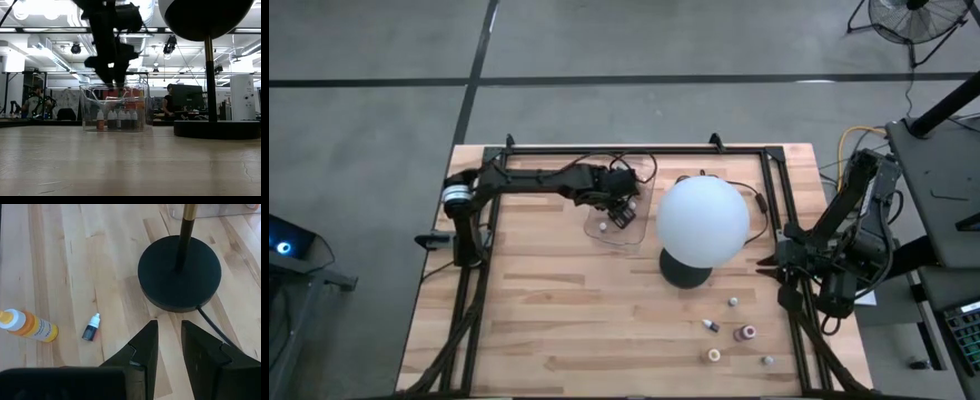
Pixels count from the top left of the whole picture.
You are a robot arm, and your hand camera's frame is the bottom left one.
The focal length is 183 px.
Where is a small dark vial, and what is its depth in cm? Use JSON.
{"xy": [92, 328], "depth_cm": 30.5}
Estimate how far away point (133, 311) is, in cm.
33.1
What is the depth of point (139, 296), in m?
0.34
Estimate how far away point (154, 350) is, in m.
0.07
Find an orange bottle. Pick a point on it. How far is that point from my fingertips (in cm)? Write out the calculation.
Where the fingertips would meet: pixel (173, 330), depth ≈ 10.9 cm
Orange bottle: pixel (25, 325), depth ≈ 24.6 cm
Ahead = object depth - fingertip depth = 24.6 - 10.9 = 13.7 cm
Right of the fingertips ≈ -18.9 cm
Down from the fingertips ≈ 1.8 cm
Total distance = √(ahead² + right² + down²) = √(13.7² + (-18.9)² + 1.8²) = 23.4 cm
